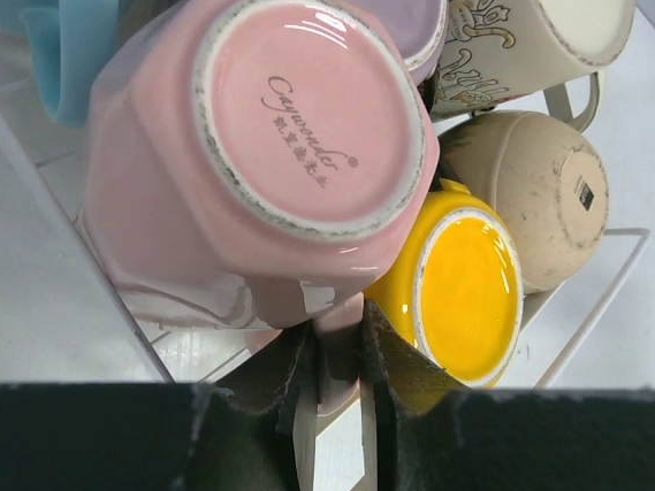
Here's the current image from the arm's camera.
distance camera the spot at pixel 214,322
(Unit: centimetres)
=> 10.4
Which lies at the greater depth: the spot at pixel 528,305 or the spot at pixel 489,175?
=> spot at pixel 528,305
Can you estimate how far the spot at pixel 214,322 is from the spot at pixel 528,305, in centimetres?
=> 18.9
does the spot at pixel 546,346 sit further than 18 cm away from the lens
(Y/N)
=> Y
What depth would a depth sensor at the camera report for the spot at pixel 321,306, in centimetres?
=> 9.9
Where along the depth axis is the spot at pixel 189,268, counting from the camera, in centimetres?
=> 8.7
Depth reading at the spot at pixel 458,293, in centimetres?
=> 16.6
